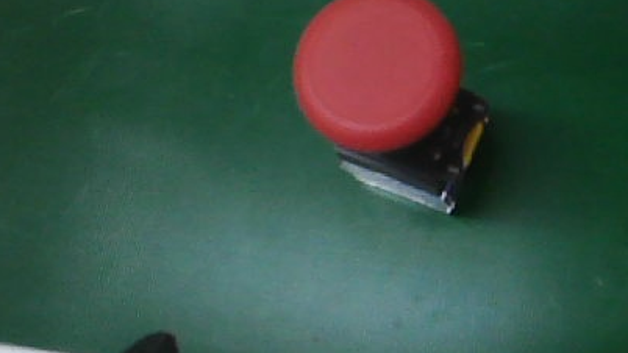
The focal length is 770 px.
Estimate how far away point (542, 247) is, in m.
0.229
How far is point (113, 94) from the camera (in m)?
0.258
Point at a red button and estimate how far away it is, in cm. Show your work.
Pixel: (377, 55)
Edge pixels: (294, 69), (461, 69)
Span in the image = 461 - 294 = 167 px
True span ≈ 3.7 cm
Distance from the camera = focal length × true span / span in the image = 770 × 3.7 / 167 = 17.1 cm
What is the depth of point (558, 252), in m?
0.228
